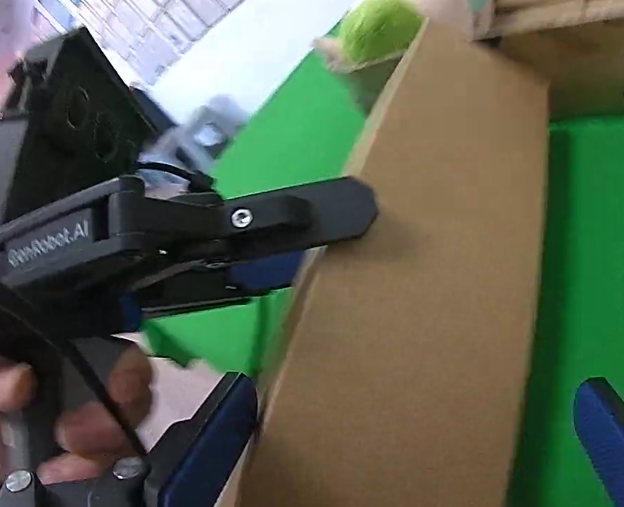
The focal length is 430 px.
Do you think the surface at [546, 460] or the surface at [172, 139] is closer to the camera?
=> The surface at [546, 460].
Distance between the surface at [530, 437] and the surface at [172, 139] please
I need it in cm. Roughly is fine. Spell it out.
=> Two hundred ninety-four centimetres.
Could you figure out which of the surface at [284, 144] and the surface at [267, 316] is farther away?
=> The surface at [284, 144].
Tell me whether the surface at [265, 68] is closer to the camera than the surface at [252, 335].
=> No.
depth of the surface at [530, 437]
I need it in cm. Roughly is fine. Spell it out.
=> Thirteen centimetres.
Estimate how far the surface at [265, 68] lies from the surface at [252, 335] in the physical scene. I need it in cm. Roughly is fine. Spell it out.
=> Two hundred ten centimetres.
